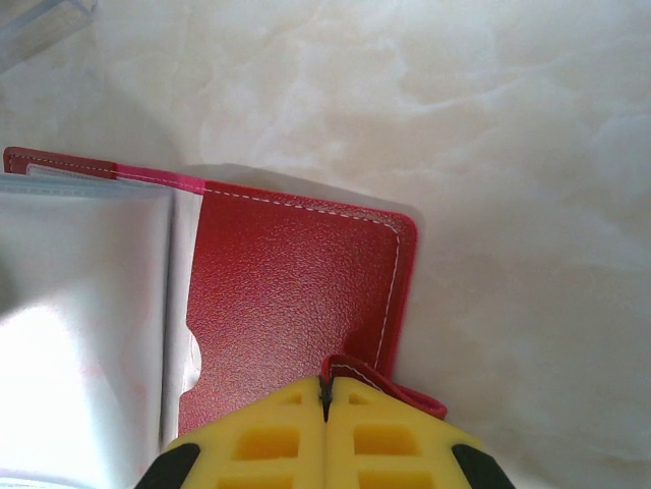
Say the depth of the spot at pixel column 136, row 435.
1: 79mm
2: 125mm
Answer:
2
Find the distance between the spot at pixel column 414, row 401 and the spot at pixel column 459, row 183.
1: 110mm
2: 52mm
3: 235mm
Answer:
2
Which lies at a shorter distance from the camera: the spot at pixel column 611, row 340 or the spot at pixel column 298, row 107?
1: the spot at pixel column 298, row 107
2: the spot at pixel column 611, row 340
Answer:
2
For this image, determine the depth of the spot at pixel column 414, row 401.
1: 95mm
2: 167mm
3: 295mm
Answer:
1
